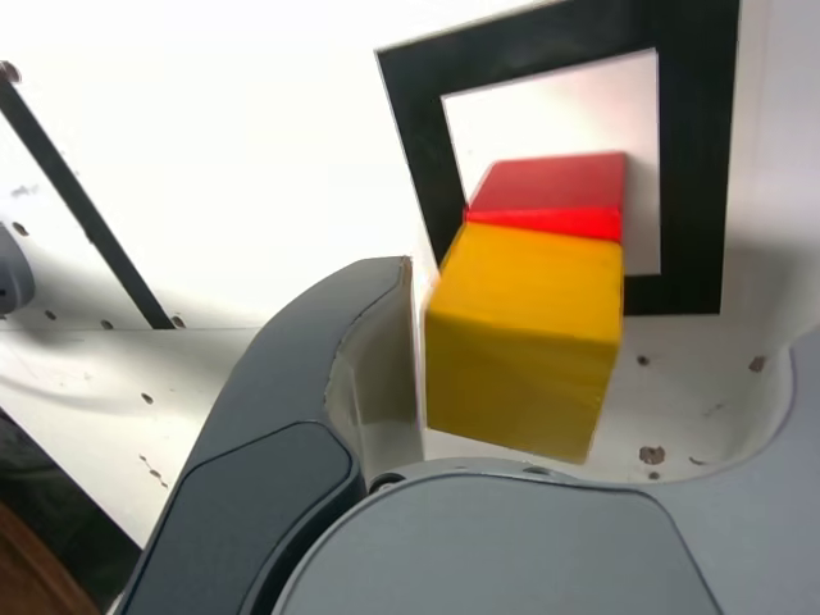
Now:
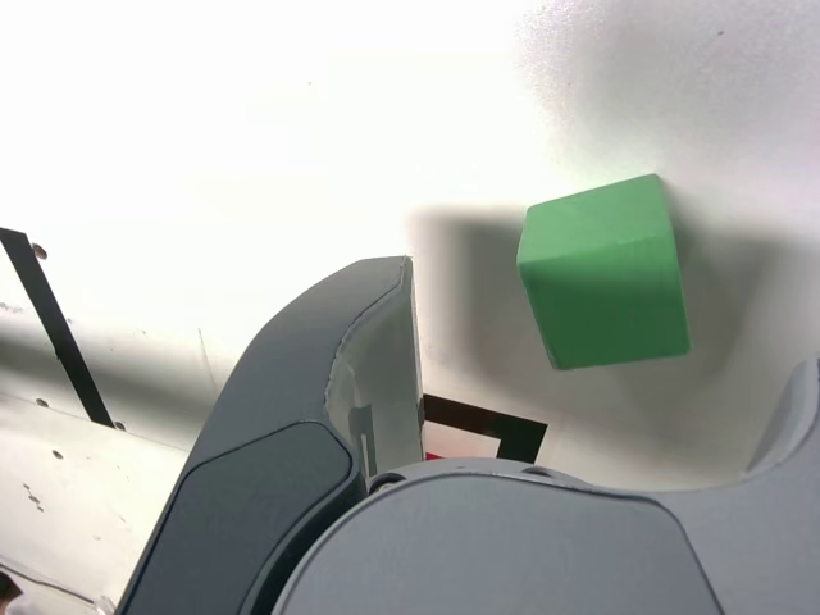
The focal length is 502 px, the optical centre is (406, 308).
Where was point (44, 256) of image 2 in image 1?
[18, 79]
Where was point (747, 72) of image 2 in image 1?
out of view
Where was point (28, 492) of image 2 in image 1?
[147, 465]
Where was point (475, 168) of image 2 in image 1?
out of view
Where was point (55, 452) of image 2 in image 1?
[144, 396]
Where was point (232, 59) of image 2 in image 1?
out of view
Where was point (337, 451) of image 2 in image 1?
on the gripper
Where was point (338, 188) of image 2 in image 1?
out of view
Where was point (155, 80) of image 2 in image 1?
out of view
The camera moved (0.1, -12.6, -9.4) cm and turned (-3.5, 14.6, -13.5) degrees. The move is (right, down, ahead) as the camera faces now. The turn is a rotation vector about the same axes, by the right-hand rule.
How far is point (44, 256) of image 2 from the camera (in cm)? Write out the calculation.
In image 1: (18, 79)
Lens distortion: small
Corrected for the turn = (18, 79) rotated by (3.5, -14.6, 13.5) degrees = (-167, -161)
Disparity in y = -161 − 256 = -417 px
Pixels from centre = -161 − 308 = -469 px
Depth = (focal length × move down − pixels from centre × move ahead) / disparity = (502 × (-12.6) − (-469) × (-9.4)) / (-417) = (-6325.2 − 4408.6) / (-417) = -10733.8 / (-417) = 25.7 cm
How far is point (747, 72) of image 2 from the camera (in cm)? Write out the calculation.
In image 1: out of view, so can't triangulate
Depth by eye ≈ 13.1 cm
